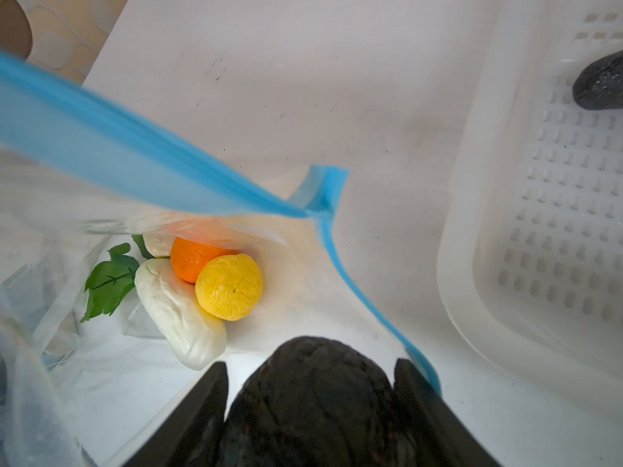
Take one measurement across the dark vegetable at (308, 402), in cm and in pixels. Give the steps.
Actual span ≈ 5.0 cm
Edge pixels: (234, 402), (394, 402)
Span in the image = 394 − 234 = 160 px
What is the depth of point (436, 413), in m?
0.070
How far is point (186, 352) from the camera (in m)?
0.207
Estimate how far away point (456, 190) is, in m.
0.122
